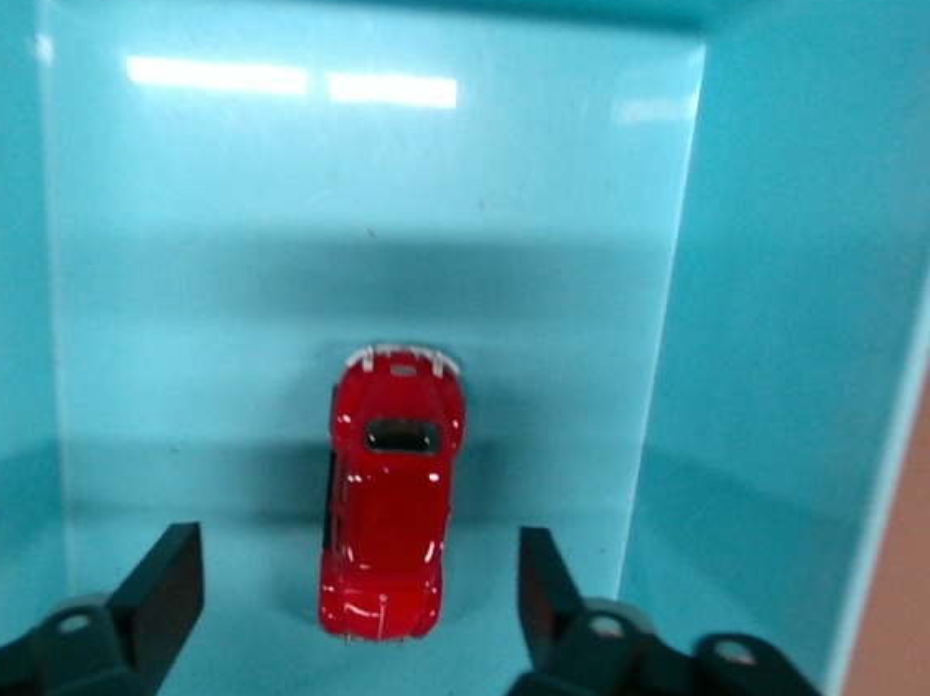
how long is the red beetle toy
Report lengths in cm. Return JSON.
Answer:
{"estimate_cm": 10.1}
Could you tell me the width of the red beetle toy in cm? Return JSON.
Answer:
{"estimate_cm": 4.1}
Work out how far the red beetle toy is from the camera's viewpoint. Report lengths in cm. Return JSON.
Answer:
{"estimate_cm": 20.2}
